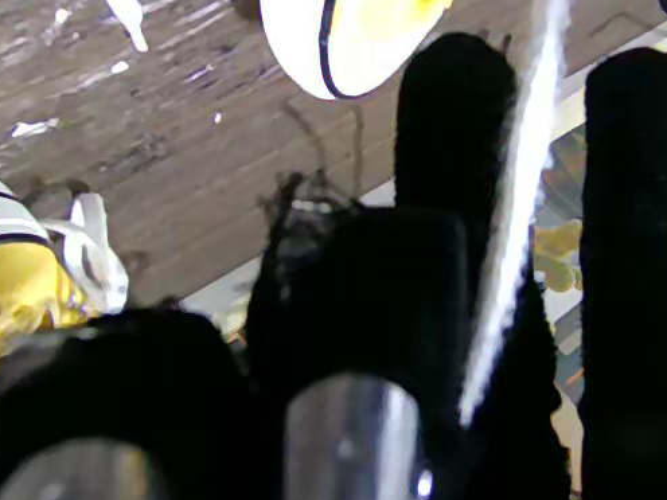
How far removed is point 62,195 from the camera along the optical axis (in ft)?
1.081

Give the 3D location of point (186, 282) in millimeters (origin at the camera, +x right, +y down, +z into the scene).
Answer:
(-100, 22, 532)

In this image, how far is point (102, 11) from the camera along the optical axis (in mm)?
242

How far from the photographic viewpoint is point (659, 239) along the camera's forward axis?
0.095 metres

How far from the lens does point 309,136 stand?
434 millimetres

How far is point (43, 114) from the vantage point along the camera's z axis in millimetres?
272

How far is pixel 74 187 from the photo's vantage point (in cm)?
33.0

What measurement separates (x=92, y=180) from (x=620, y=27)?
0.523 m

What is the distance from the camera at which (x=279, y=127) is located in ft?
1.305

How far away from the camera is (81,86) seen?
0.886 feet

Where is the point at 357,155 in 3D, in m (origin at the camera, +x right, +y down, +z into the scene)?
(0.018, -0.067, 0.515)

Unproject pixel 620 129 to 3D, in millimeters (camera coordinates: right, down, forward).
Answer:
(42, -17, 101)

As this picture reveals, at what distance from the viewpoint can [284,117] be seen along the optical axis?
1.287 feet
